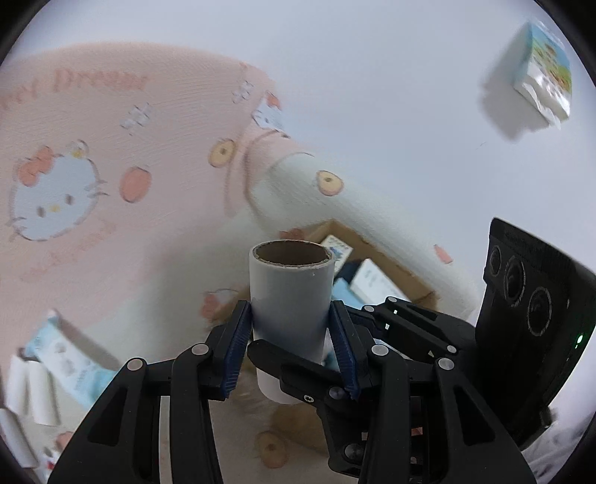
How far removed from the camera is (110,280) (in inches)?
12.50

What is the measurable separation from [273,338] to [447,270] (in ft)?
1.270

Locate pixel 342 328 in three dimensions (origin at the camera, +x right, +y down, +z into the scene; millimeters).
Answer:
(22, 36, 98)

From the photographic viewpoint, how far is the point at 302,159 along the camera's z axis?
1.453ft

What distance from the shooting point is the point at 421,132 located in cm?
41.0

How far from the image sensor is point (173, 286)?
1.270ft

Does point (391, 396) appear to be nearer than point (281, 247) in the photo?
Yes

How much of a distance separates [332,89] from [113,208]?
1.775 ft

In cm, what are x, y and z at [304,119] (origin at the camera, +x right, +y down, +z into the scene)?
(2.5, -32.0, 50.2)

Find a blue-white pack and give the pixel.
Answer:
(71, 357)

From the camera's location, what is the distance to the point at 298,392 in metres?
0.091

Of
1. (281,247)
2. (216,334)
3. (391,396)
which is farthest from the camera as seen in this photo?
(281,247)

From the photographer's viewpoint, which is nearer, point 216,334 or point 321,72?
point 216,334

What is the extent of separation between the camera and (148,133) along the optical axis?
0.307 m

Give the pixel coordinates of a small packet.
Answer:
(540, 75)

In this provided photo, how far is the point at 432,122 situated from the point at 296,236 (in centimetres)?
42.0

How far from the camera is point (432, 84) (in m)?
0.374

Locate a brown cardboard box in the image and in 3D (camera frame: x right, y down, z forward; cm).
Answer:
(384, 260), at (15.8, 2.1, 37.9)

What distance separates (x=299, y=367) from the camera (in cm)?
9.3

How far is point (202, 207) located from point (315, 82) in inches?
16.18
